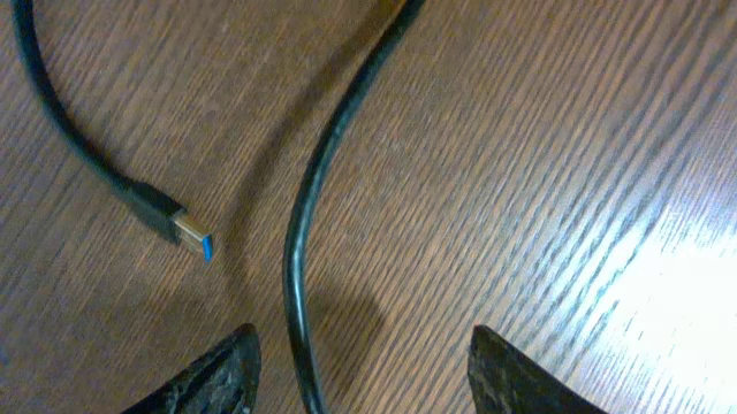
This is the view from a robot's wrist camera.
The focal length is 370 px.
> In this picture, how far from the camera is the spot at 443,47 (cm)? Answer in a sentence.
The depth at the spot at 443,47 is 13.6 cm.
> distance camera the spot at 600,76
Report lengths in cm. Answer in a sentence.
The distance from the camera to the spot at 600,76 is 13.4 cm.
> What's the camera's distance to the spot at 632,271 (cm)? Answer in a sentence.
The camera is separated from the spot at 632,271 by 12.7 cm.
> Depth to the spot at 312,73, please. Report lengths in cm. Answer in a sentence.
The spot at 312,73 is at a depth of 13.6 cm.
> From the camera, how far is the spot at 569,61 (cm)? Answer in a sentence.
The spot at 569,61 is at a depth of 13.4 cm.
